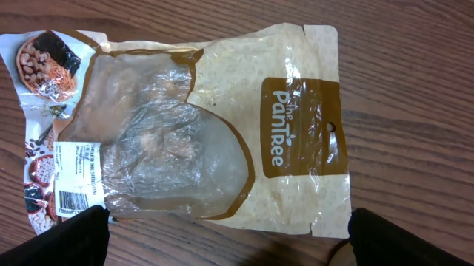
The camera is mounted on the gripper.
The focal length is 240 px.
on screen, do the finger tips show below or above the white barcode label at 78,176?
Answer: In the picture, the finger tips are below the white barcode label at 78,176.
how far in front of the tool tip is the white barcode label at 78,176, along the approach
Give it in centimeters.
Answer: Around 5.2 cm forward.
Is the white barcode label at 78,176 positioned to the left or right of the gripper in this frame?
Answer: Hmm, left.
